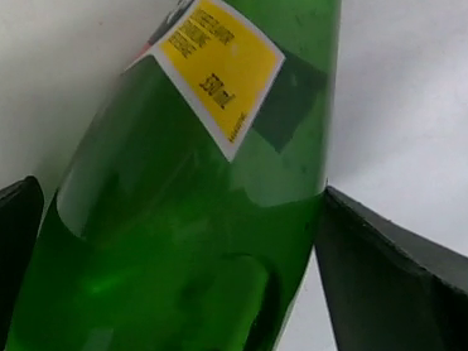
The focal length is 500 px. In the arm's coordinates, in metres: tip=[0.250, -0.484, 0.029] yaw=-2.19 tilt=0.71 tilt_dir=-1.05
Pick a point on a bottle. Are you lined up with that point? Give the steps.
Bottle: pixel (194, 208)
Spot straight below the gripper: (172, 193)
Gap right in the image ≈ -0.008 m, ignoring height (the point only appears right of the landing spot because of the viewpoint)
Gap up in the image ≈ 0.014 m, ignoring height (the point only appears below the landing spot because of the viewpoint)
Image right, in the arm's axes = (cos(yaw), sin(yaw)) = (cos(-2.19), sin(-2.19)) = (-0.580, -0.814)
Image up, in the arm's axes = (-sin(yaw), cos(yaw)) = (0.814, -0.580)
Move = gap right × image right + gap up × image up = -0.008 × (-0.580, -0.814) + 0.014 × (0.814, -0.580) = (0.016, -0.002) m
Target = tip + move = (0.250, -0.484) + (0.016, -0.002) = (0.266, -0.486) m
Length of the move = √(0.016² + (-0.002)²) = 0.016 m
Lined up (within 0.02 m)? 0.016 < 0.02, so yes
